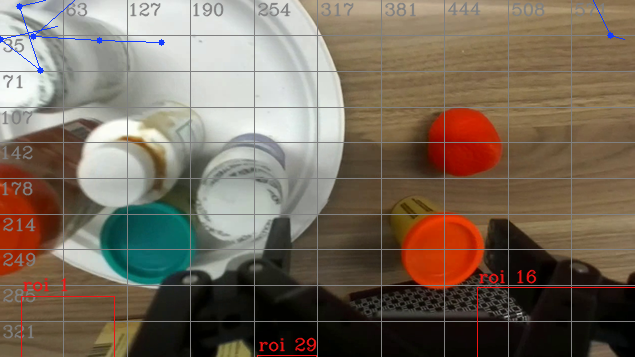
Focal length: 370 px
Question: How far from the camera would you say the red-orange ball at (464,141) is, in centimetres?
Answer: The camera depth at the red-orange ball at (464,141) is 22.2 cm.

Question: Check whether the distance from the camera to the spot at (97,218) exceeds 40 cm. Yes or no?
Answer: no

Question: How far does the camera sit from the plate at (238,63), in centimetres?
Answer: The plate at (238,63) is at a depth of 23.2 cm.

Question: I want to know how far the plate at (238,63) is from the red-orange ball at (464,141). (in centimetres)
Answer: The red-orange ball at (464,141) lies at a distance from the plate at (238,63) of about 14.7 cm.

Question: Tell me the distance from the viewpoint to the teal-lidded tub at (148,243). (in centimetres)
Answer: The distance between the lens and the teal-lidded tub at (148,243) is 20.8 cm.

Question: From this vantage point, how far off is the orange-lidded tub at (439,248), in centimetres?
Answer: The photo places the orange-lidded tub at (439,248) at a depth of 23.1 cm.

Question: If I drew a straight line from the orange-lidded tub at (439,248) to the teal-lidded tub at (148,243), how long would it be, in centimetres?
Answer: The Euclidean distance from the orange-lidded tub at (439,248) to the teal-lidded tub at (148,243) measures 17.4 cm.

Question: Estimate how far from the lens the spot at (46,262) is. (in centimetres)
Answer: The spot at (46,262) sits 26.2 cm from the camera.

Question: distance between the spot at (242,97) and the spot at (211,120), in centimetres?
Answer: The 3D distance between the spot at (242,97) and the spot at (211,120) comes to 2.6 cm.

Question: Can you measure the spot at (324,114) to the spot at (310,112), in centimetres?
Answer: Straight-line distance, the spot at (324,114) to the spot at (310,112): 1.0 cm.

